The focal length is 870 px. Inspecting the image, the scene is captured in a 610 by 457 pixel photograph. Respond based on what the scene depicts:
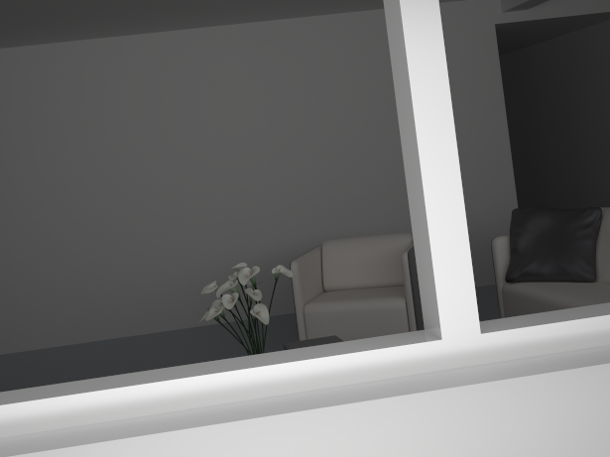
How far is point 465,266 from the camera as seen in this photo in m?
1.77

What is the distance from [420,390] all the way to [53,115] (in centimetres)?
600

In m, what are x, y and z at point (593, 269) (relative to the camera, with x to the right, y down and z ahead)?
(1.69, 0.23, 5.32)

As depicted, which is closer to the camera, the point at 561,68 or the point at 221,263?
the point at 221,263

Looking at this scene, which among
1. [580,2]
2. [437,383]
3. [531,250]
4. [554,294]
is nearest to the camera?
[437,383]

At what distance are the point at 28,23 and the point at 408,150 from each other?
4.93 meters

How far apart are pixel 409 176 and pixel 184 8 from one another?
4.80m

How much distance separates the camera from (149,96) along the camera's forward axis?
7195 mm

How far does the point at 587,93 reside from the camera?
360 inches

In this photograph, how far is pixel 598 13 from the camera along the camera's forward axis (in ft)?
25.9

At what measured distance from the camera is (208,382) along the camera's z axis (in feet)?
5.56

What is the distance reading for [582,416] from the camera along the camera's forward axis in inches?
85.9

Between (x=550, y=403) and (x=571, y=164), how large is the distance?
799 centimetres

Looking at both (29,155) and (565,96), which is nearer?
(29,155)

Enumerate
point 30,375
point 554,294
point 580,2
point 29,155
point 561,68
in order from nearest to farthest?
point 554,294 < point 30,375 < point 29,155 < point 580,2 < point 561,68

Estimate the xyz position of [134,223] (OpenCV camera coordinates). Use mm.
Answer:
(-1424, -40, 7236)

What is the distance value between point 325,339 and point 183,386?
3.18m

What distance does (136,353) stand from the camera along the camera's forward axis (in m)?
6.58

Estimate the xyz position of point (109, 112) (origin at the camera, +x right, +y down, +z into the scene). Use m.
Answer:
(-1.63, -0.96, 7.14)

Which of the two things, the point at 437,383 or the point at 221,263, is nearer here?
the point at 437,383

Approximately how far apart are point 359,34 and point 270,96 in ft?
3.13

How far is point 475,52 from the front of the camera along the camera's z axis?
25.2ft

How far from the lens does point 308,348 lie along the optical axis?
1.82 m
